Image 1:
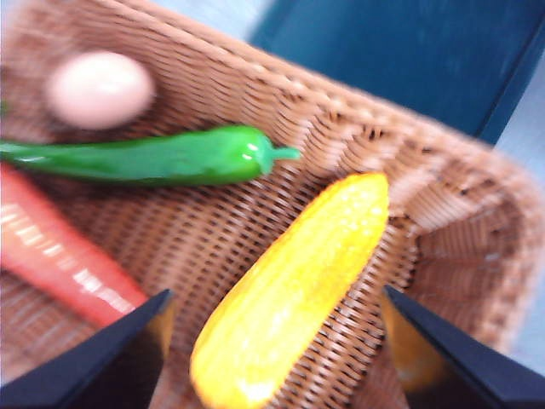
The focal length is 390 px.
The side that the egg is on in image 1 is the left.
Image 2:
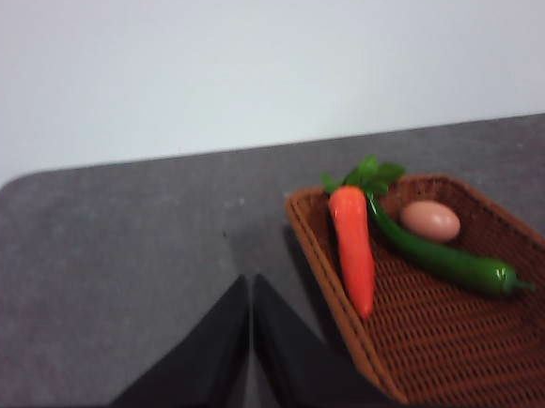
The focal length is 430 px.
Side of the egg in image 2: right.
